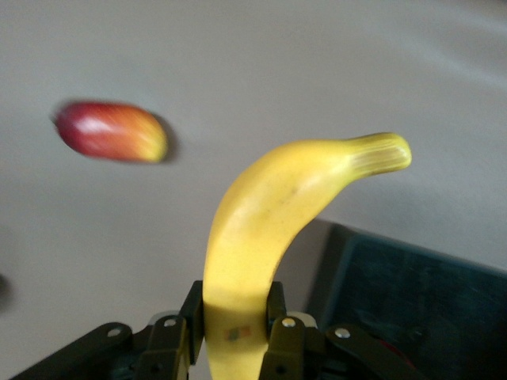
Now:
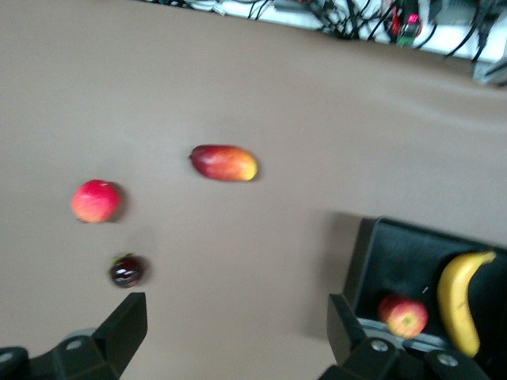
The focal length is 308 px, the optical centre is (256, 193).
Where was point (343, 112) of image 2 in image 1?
[311, 56]
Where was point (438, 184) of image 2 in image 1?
[449, 179]
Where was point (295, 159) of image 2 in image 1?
[232, 130]
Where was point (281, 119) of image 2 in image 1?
[212, 63]
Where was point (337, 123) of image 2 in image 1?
[301, 75]
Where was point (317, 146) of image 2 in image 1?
[267, 110]
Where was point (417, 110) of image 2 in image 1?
[429, 60]
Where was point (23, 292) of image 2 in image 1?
out of view
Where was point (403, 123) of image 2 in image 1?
[405, 81]
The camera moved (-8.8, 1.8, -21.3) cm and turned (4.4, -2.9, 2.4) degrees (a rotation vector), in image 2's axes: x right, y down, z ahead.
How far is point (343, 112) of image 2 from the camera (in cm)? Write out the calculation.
Match in image 1: (311, 56)
Lens distortion: small
Without the rotation = (311, 56) rotated by (-4.4, 2.9, -2.4) degrees = (320, 80)
Disparity in y = 80 - 112 = -32 px
Pixels from centre = 80 - 193 = -113 px
Depth = (focal length * move down - pixels from centre * move ahead) / disparity = (308 * 1.8 - (-113) * (-21.3)) / (-32) = (554.4 - 2406.9) / (-32) = -1852.5 / (-32) = 57.9 cm
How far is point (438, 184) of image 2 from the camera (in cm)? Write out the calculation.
Match in image 1: (449, 179)
Lens distortion: small
Without the rotation = (449, 179) rotated by (-4.4, 2.9, -2.4) degrees = (471, 194)
Disparity in x = 471 - 438 = 33 px
Pixels from centre = 471 - 256 = 215 px
Depth = (focal length * move right - pixels from centre * move ahead) / disparity = (308 * (-8.8) - 215 * (-21.3)) / 33 = (-2710.4 - (-4579.5)) / 33 = 1869.1 / 33 = 56.6 cm
